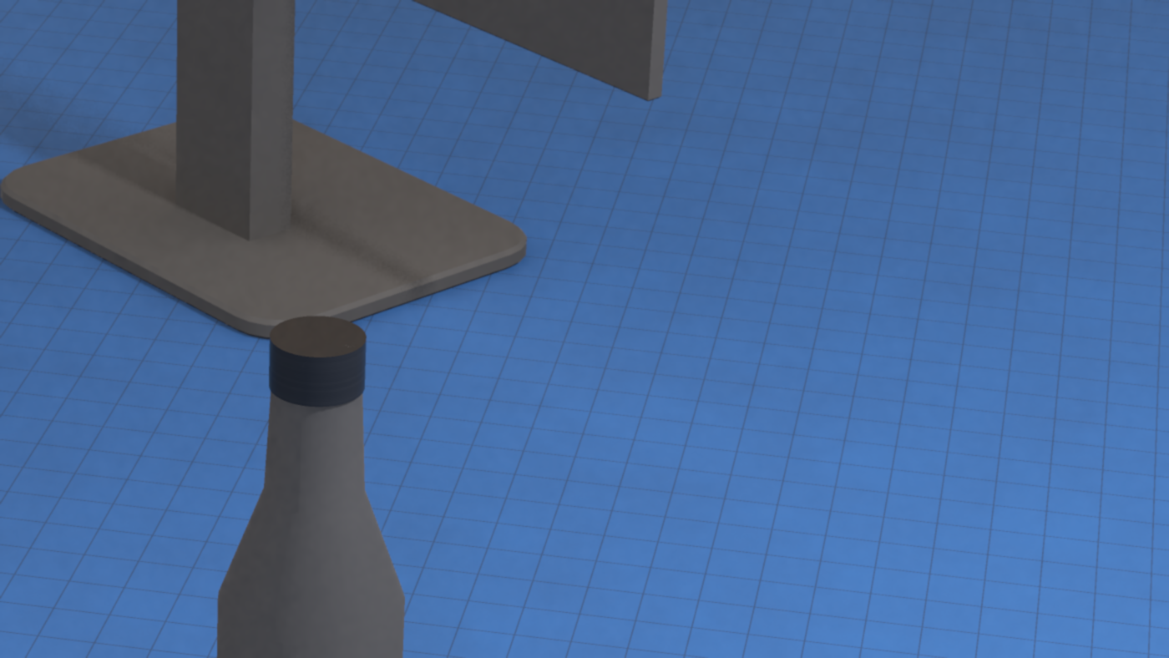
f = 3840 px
(1) Given the spot at [1120, 107] and the spot at [374, 384], return the one farther from the camera.
Solution: the spot at [1120, 107]
(2) How far does the monitor @ [320, 206] lie from the point of view of this shot?
Solution: 6.0 ft
(3) I'd like the distance from the camera to the spot at [361, 215].
Solution: 6.0 ft
(4) How much distance separates the camera from the spot at [133, 220]?
Solution: 5.9 ft
(5) Range to the spot at [660, 305]?
Solution: 5.8 ft
(6) Let me check the distance from the spot at [943, 302] to the monitor @ [320, 206].
Solution: 1.0 ft
